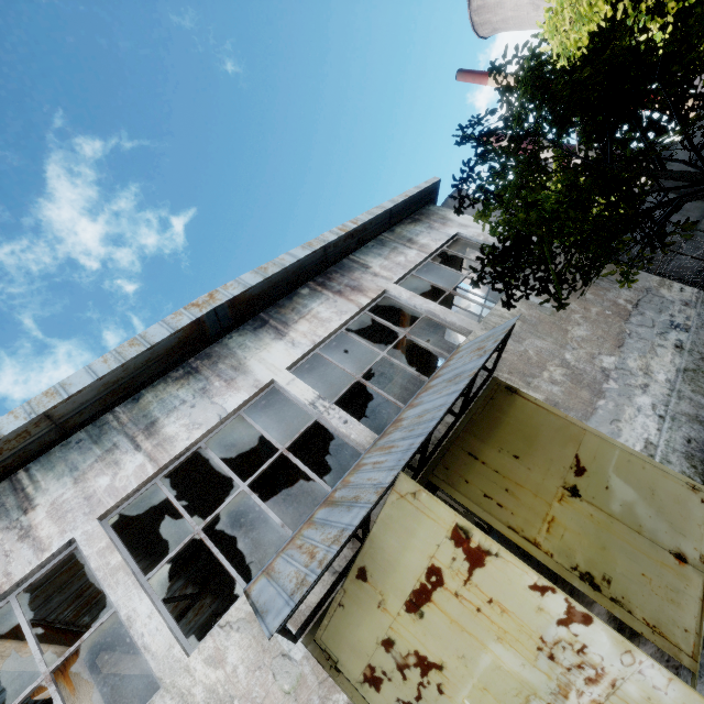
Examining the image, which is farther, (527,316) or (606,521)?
(527,316)

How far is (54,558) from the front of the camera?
5406 millimetres

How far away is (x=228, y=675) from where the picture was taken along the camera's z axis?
4387 millimetres

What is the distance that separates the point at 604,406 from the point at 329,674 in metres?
6.65

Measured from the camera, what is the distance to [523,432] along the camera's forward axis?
21.7 feet

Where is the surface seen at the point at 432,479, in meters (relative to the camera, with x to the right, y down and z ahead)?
(1.39, 2.18, 6.04)

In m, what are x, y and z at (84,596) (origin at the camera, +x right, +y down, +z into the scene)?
(-6.91, 6.31, 9.08)

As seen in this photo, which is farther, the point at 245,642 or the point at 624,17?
the point at 624,17

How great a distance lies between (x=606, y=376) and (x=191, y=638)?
62.6 ft

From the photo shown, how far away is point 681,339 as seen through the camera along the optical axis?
8312 mm

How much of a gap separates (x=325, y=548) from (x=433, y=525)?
4.55 ft

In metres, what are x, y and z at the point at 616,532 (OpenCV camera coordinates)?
(4.09, 2.80, 5.44)

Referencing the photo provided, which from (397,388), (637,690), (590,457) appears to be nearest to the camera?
(637,690)

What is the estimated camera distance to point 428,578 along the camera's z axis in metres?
3.66

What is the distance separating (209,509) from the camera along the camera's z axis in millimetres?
11859

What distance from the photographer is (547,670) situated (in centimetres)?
312

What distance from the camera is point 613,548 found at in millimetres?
5293

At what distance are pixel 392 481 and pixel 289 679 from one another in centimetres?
276

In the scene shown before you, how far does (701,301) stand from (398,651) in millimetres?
11160

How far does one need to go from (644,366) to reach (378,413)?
1439 centimetres

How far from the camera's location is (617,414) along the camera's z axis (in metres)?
6.93

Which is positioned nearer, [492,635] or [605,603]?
[492,635]

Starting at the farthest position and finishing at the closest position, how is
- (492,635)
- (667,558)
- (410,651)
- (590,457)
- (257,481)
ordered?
(257,481), (590,457), (667,558), (410,651), (492,635)
